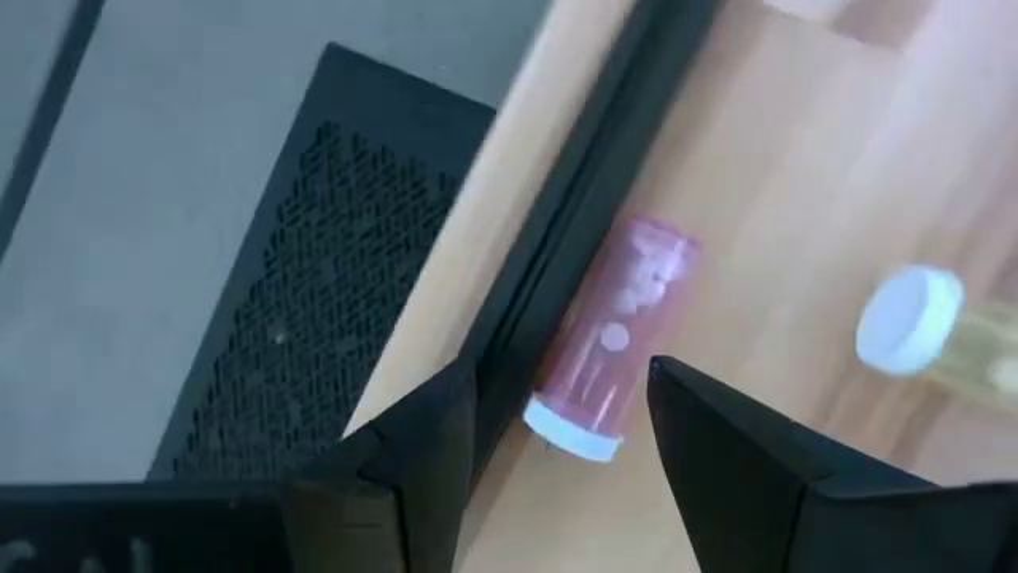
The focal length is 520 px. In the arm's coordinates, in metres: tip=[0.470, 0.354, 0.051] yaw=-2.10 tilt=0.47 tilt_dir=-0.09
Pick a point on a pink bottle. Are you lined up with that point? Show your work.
Pink bottle: pixel (584, 397)
Where the gripper would land: (580, 366)
Gap right in the picture ≈ 0.001 m
Gap up in the picture ≈ -0.008 m
Picture right, in the arm's axes = (cos(yaw), sin(yaw)) = (cos(-2.10), sin(-2.10)) = (-0.505, -0.863)
Picture up, in the arm's axes = (-sin(yaw), cos(yaw)) = (0.863, -0.505)
Move = gap right × picture right + gap up × picture up = 0.001 × (-0.505, -0.863) + (-0.008) × (0.863, -0.505) = (-0.007, 0.003) m
Target = tip + move = (0.470, 0.354) + (-0.007, 0.003) = (0.463, 0.357) m
Length of the move = √((-0.007)² + 0.003²) = 0.008 m
Lined up (within 0.02 m)? 0.008 < 0.02, so yes
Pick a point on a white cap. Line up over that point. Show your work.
White cap: pixel (913, 307)
Where the gripper would land: (580, 366)
Gap right in the picture ≈ 0.080 m
Gap up in the picture ≈ 0.016 m
Picture right, in the arm's axes = (cos(yaw), sin(yaw)) = (cos(-2.10), sin(-2.10)) = (-0.505, -0.863)
Picture up, in the arm's axes = (-sin(yaw), cos(yaw)) = (0.863, -0.505)
Move = gap right × picture right + gap up × picture up = 0.080 × (-0.505, -0.863) + 0.016 × (0.863, -0.505) = (-0.027, -0.077) m
Target = tip + move = (0.470, 0.354) + (-0.027, -0.077) = (0.443, 0.277) m
Length of the move = √((-0.027)² + (-0.077)²) = 0.082 m
Already lined up (within 0.02 m)? 0.082 ≥ 0.02, so no
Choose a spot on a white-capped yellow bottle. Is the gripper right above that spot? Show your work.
White-capped yellow bottle: pixel (934, 336)
Where the gripper would land: (580, 366)
Gap right in the picture ≈ 0.082 m
Gap up in the picture ≈ 0.010 m
Picture right, in the arm's axes = (cos(yaw), sin(yaw)) = (cos(-2.10), sin(-2.10)) = (-0.505, -0.863)
Picture up, in the arm's axes = (-sin(yaw), cos(yaw)) = (0.863, -0.505)
Move = gap right × picture right + gap up × picture up = 0.082 × (-0.505, -0.863) + 0.010 × (0.863, -0.505) = (-0.033, -0.076) m
Target = tip + move = (0.470, 0.354) + (-0.033, -0.076) = (0.437, 0.278) m
Length of the move = √((-0.033)² + (-0.076)²) = 0.083 m
Lined up (within 0.02 m)? 0.083 ≥ 0.02, so no
